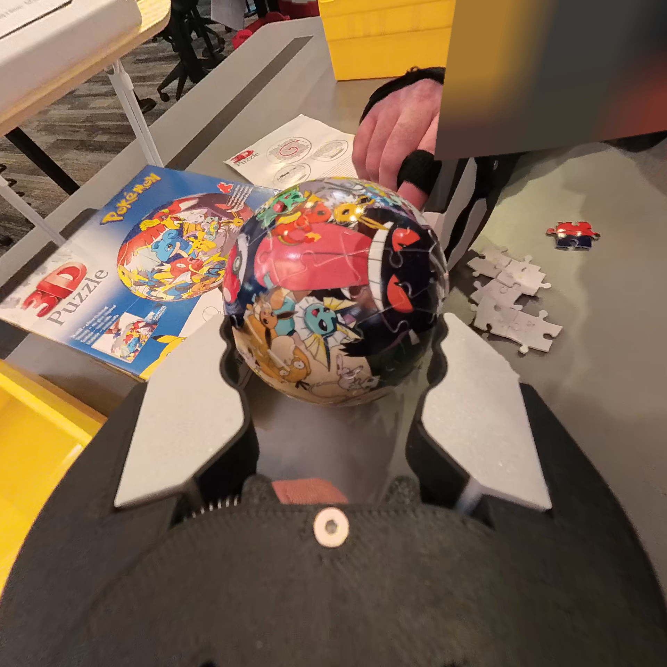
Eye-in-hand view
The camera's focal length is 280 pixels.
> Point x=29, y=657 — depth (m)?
I'd say 0.039 metres.
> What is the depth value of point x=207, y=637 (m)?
Approximately 0.038 metres.
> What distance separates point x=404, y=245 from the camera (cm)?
Looks like 11.6 centimetres.
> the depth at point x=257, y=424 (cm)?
That's 21.6 centimetres.
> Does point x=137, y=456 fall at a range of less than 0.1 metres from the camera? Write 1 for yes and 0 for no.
1
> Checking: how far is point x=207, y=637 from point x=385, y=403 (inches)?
About 7.0 inches apart.
